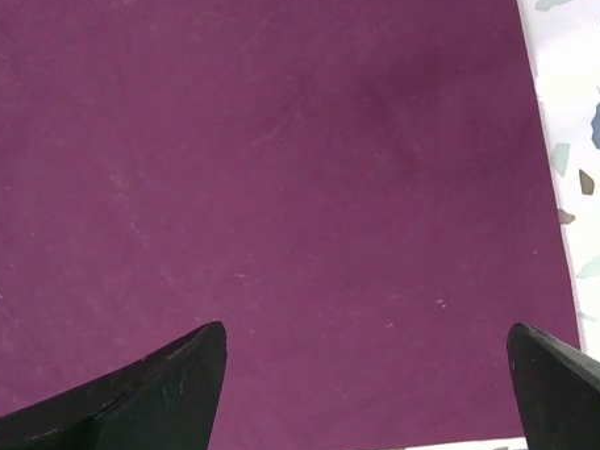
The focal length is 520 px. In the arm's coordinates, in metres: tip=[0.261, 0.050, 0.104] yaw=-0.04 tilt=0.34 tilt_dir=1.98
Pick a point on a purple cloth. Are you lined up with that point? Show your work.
Purple cloth: pixel (283, 145)
Where the gripper would land: (400, 198)
Error right in the image ≈ -0.051 m
Error up in the image ≈ 0.022 m
Image right, in the arm's axes = (cos(yaw), sin(yaw)) = (cos(-0.04), sin(-0.04)) = (0.999, -0.040)
Image up, in the arm's axes = (-sin(yaw), cos(yaw)) = (0.040, 0.999)
Move = error right × image right + error up × image up = -0.051 × (0.999, -0.040) + 0.022 × (0.040, 0.999) = (-0.050, 0.024) m
Target = tip + move = (0.261, 0.050) + (-0.050, 0.024) = (0.211, 0.074) m
Distance to move = √((-0.050)² + 0.024²) = 0.055 m
Lined up (within 0.02 m)? 0.055 ≥ 0.02, so no
